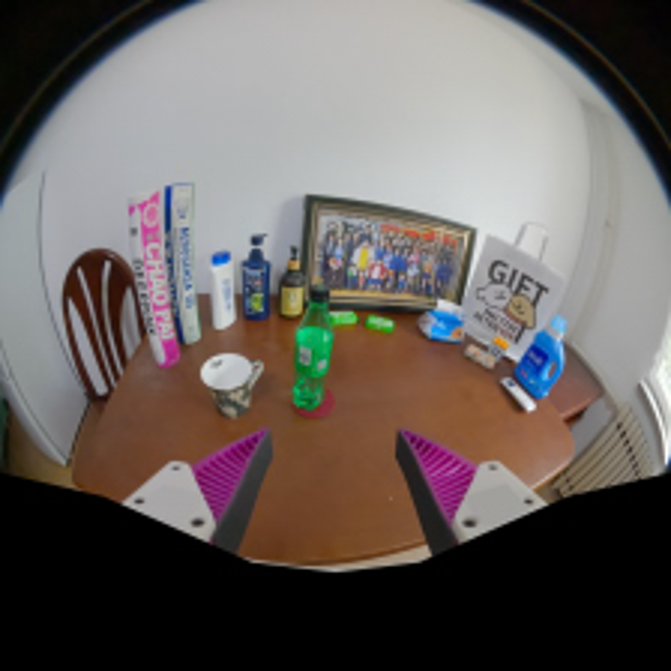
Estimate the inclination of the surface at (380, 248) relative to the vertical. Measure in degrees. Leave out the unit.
10
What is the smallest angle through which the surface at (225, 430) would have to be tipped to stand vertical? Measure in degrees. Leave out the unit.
90
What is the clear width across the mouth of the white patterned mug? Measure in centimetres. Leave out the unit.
9
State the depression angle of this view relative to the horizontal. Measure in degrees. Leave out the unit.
34
